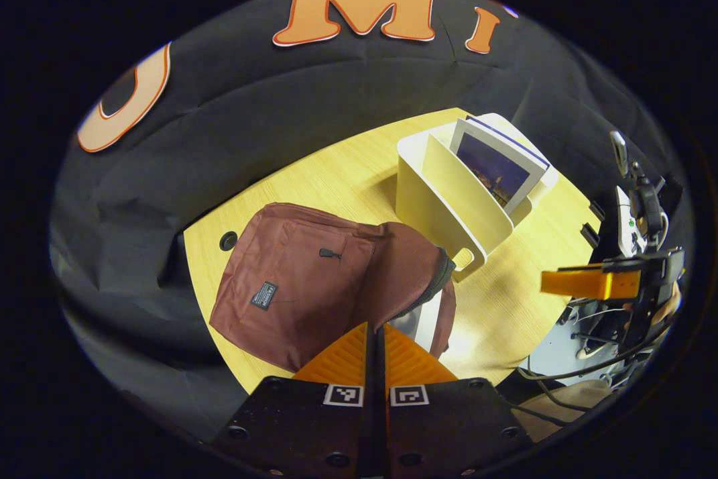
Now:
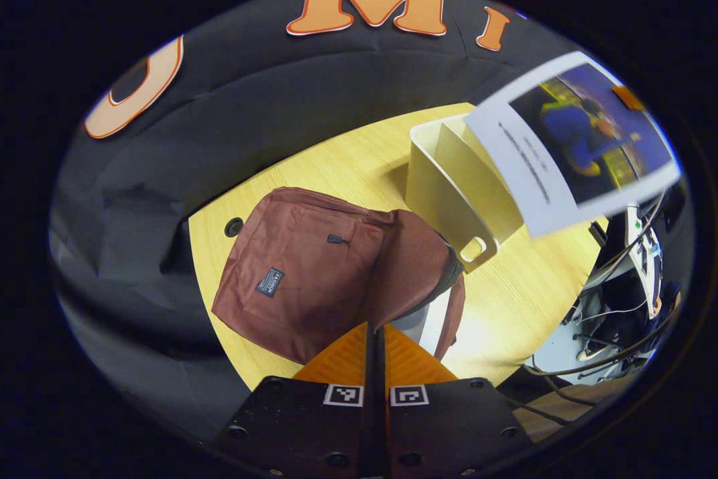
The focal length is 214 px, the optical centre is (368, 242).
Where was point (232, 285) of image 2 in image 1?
[229, 299]
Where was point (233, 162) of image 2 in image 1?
[225, 176]
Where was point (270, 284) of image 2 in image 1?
[264, 297]
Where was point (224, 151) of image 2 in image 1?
[216, 166]
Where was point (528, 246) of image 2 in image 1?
[518, 252]
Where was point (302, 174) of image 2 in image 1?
[293, 186]
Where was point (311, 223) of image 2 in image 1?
[303, 238]
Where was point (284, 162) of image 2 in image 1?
[276, 175]
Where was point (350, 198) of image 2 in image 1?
[341, 211]
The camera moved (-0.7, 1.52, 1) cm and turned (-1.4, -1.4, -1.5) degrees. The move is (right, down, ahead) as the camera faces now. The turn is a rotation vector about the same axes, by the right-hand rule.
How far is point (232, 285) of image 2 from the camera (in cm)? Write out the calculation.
Same point in image 1: (229, 299)
Lens distortion: too large to triangulate
Estimated depth ≈ 27.4 cm
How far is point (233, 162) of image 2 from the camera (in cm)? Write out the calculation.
Same point in image 1: (225, 176)
Lens distortion: too large to triangulate
Estimated depth ≈ 37.6 cm
